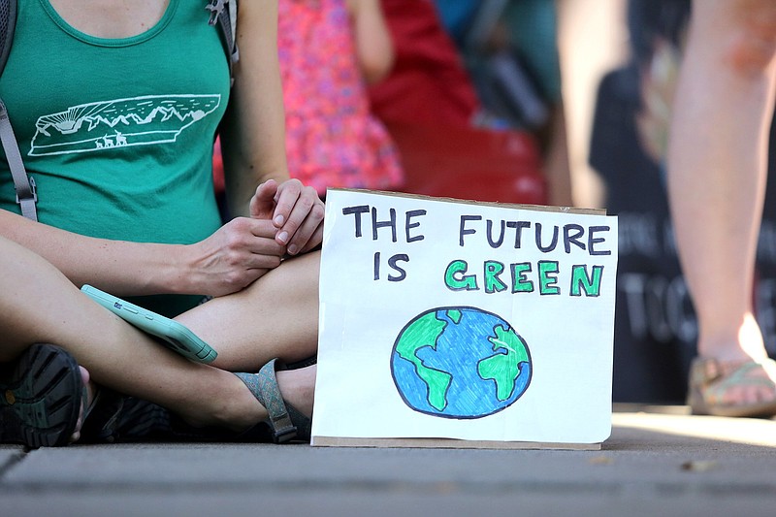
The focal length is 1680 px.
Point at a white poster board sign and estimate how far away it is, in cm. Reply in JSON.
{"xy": [464, 323], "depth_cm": 186.2}
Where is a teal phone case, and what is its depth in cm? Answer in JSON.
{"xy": [155, 326], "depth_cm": 179.8}
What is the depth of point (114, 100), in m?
2.010
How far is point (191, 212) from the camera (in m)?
2.083
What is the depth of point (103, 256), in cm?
193.6
